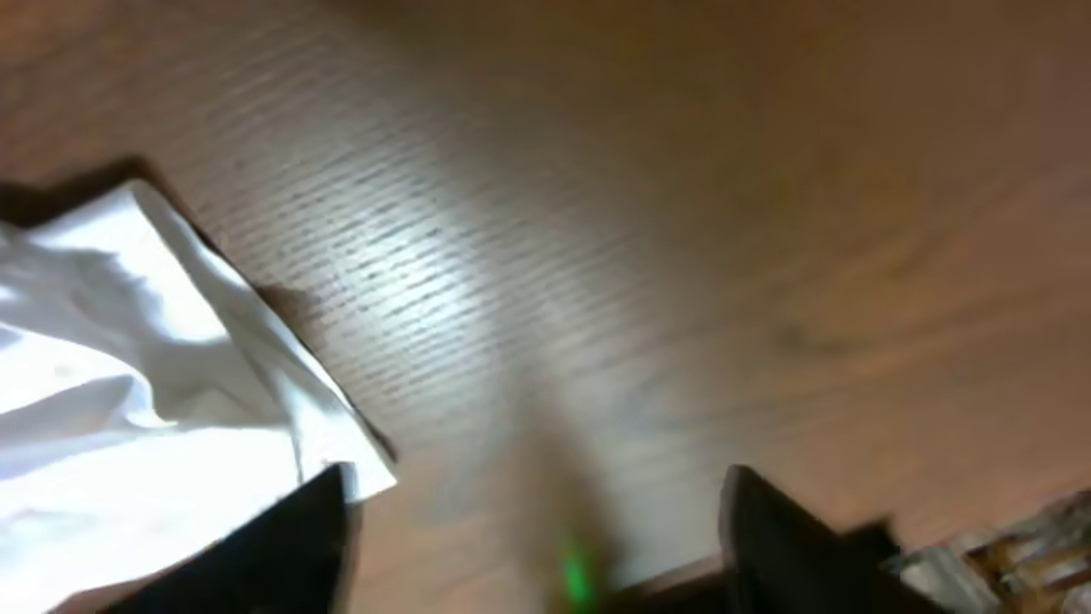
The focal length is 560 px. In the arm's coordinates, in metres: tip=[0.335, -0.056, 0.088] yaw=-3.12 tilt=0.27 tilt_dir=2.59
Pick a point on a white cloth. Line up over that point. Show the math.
White cloth: pixel (176, 411)
Where the gripper would land: (472, 248)
Error right in the picture ≈ -0.088 m
Error up in the picture ≈ -0.027 m
Picture right, in the arm's axes = (cos(yaw), sin(yaw)) = (cos(-3.12), sin(-3.12)) = (-1.000, -0.022)
Picture up, in the arm's axes = (-sin(yaw), cos(yaw)) = (0.022, -1.000)
Move = error right * picture right + error up * picture up = -0.088 * (-1.000, -0.022) + (-0.027) * (0.022, -1.000) = (0.087, 0.029) m
Target = tip + move = (0.335, -0.056) + (0.087, 0.029) = (0.422, -0.027) m
Distance to move = sqrt(0.087^2 + 0.029^2) = 0.092 m
Lined up to begin with (within 0.02 m)? 0.092 >= 0.02, so no
